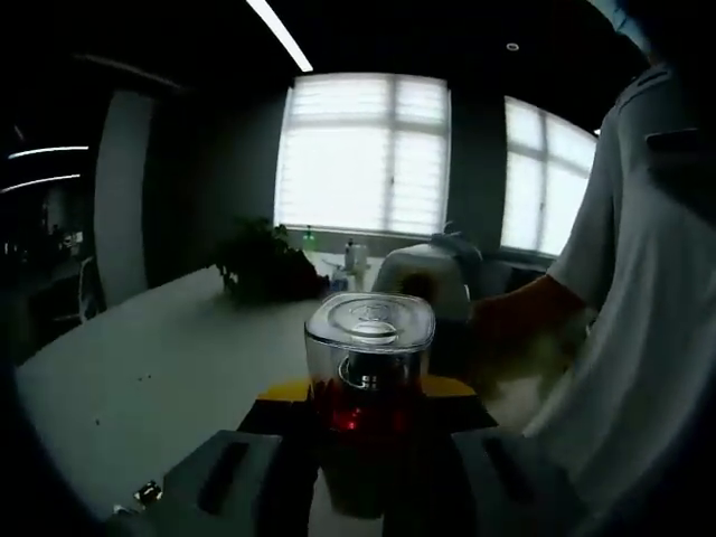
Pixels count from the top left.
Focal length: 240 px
<question>Could you check which is nearer to the camera, pixel (357, 388) or pixel (394, 133)?
[1] pixel (357, 388)
[2] pixel (394, 133)</question>
<answer>[1]</answer>
<question>need distance pixel (427, 150) to pixel (357, 388)
[1] 8.2 feet
[2] 14.8 feet</question>
<answer>[1]</answer>
<question>Say the depth of pixel (443, 115).
[1] 6.6 feet
[2] 3.4 feet
[3] 12.9 feet</question>
<answer>[1]</answer>
<question>Give an estimate of the distance between pixel (314, 130) and pixel (443, 115).
[1] 4.5 feet
[2] 8.5 feet</question>
<answer>[1]</answer>
<question>how far behind pixel (232, 360), depth-wise, is pixel (427, 150)?
[1] 21.1 feet
[2] 2.6 feet
[3] 5.3 feet
[4] 10.5 feet</question>
<answer>[3]</answer>
<question>How far is pixel (232, 360) away from pixel (394, 133)?
[1] 4.7 feet
[2] 7.8 feet</question>
<answer>[2]</answer>
<question>What is the distance between the camera and pixel (314, 130)?
[1] 28.0 feet
[2] 7.2 feet
[3] 55.4 feet
[4] 14.2 feet</question>
<answer>[2]</answer>
